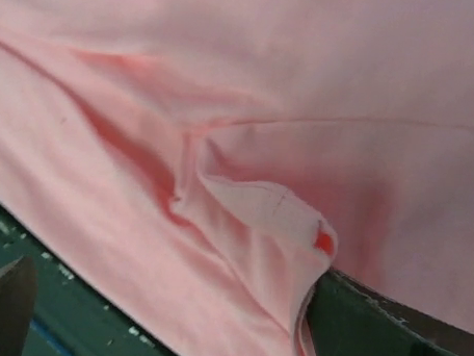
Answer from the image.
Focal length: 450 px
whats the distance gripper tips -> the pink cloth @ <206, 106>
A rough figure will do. 3 in.
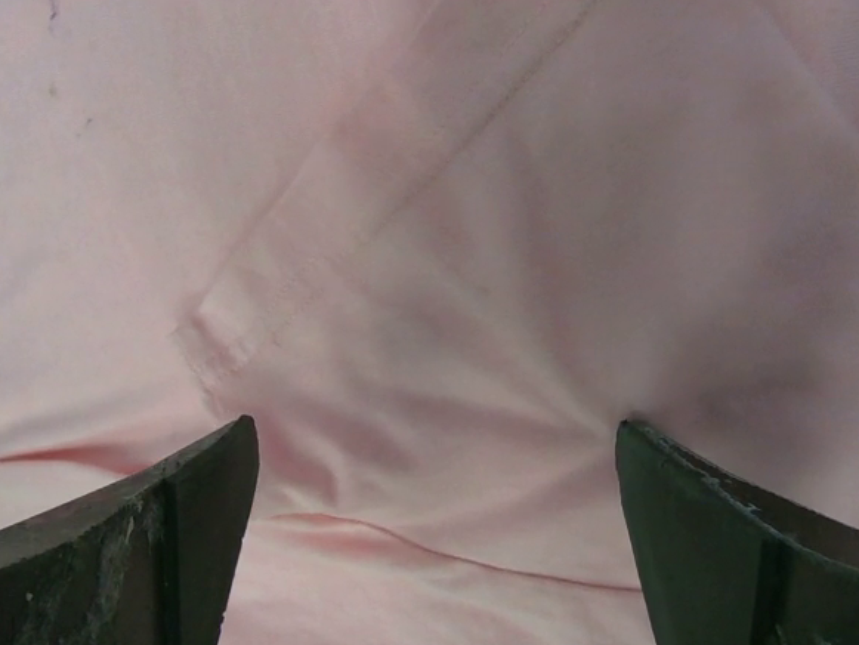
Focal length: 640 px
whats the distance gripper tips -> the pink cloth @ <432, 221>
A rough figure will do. 2 in.
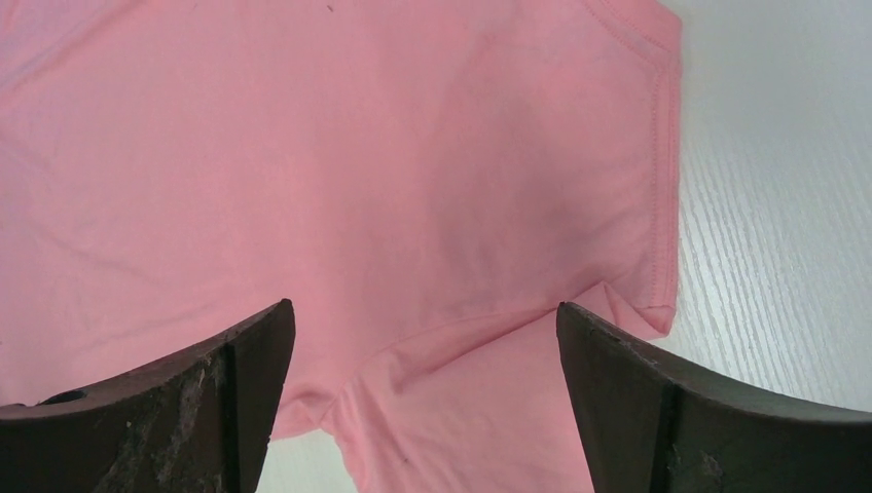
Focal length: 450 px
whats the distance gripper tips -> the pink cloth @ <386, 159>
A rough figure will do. 5 in.
